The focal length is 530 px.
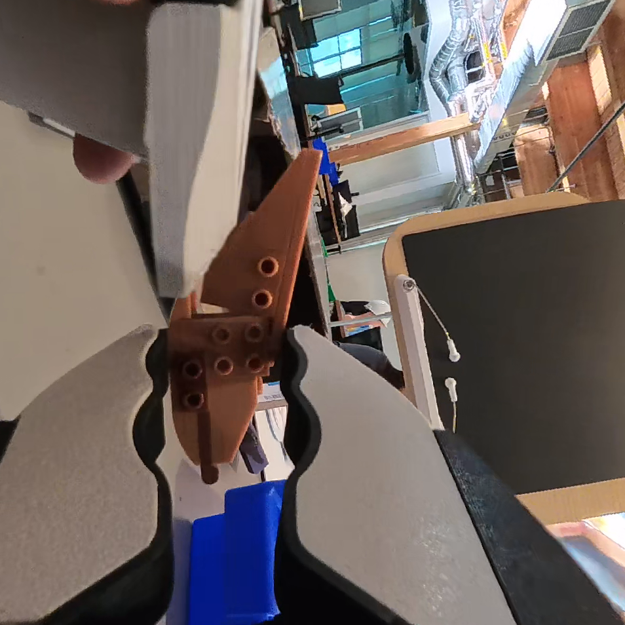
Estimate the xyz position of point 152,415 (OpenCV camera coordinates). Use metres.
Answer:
(-0.031, 0.020, 0.096)

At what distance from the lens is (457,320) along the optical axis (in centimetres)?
58.5

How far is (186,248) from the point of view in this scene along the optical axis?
0.107 meters

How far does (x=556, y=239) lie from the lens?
0.621 metres

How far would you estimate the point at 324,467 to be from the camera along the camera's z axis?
85 mm

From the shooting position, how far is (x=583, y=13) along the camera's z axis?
4178 millimetres

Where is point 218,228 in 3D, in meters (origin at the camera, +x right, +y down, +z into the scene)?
(-0.021, -0.017, 0.112)

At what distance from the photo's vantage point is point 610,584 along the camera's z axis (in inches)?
180.94

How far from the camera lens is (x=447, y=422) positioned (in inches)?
22.13

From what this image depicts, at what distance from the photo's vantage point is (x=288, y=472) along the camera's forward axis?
55.6cm

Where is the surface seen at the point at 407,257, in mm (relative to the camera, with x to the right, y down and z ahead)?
(93, -53, 591)

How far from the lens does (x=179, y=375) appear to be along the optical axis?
0.428 feet
